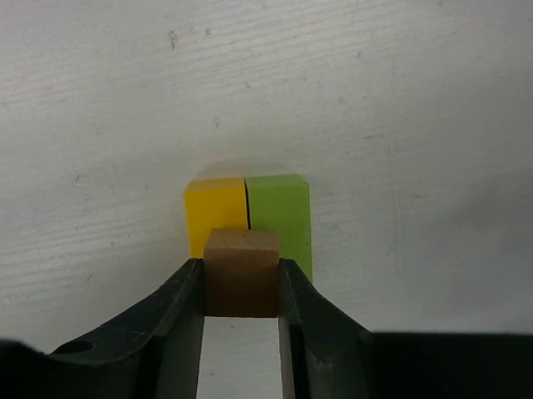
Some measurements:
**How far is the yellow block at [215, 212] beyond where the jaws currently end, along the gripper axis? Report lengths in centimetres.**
About 3 centimetres

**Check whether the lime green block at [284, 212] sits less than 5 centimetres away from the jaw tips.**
Yes

